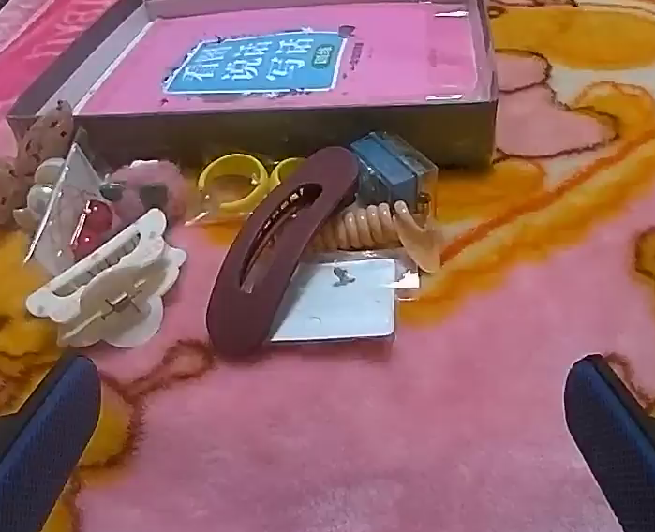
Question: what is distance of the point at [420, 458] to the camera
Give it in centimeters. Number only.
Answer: 19.8

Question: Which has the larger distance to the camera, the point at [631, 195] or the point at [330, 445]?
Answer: point at [631, 195]

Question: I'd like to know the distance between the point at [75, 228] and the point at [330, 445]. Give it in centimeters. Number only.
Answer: 16.0

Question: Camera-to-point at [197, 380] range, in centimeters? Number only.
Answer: 22.6

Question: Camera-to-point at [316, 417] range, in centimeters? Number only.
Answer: 21.1

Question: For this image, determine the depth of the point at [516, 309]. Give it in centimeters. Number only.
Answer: 23.2

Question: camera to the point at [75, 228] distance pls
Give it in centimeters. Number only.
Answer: 26.2

